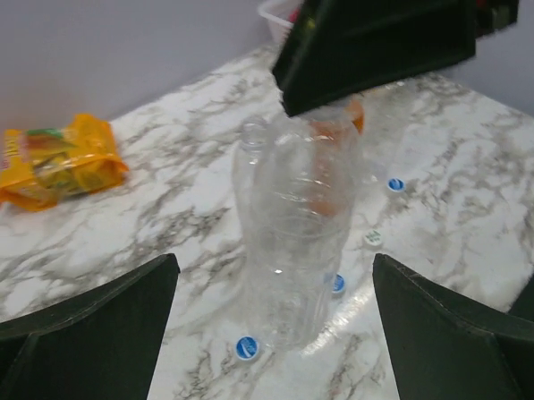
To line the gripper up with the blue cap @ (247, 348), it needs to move 4.1 centimeters to the left.
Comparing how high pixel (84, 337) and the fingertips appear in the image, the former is lower.
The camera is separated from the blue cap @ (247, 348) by 40.1 centimeters.
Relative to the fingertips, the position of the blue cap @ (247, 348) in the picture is lower.
